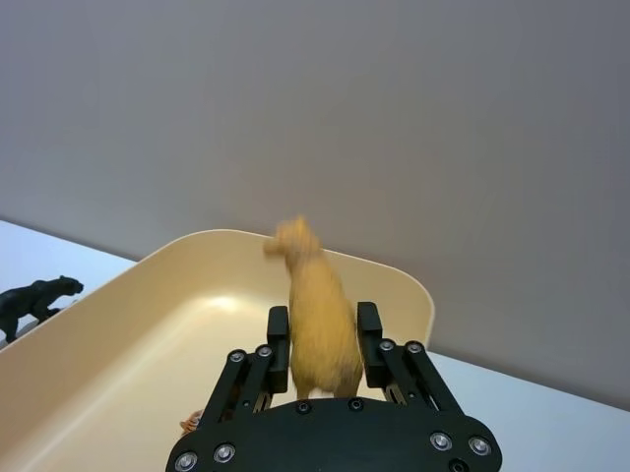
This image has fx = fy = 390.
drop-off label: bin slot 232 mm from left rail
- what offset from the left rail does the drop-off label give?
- The label gives 232 mm from the left rail.
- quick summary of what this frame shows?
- A black gripper holds a tan animal figure over a cream-coloured bin, with a black big-cat figurine on the white surface to the left.
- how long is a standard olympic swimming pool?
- An Olympic swimming pool is 50 metres long.
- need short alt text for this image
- Black robot gripper holding a tan toy animal above a cream bin.
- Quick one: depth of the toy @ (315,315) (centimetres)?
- 16.0 centimetres
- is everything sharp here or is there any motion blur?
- The tan animal figure is a bit blurred, especially its head, while the gripper looks sharp.
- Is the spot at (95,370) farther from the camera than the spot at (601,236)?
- yep
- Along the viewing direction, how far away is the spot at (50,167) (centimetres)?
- 47.9 centimetres
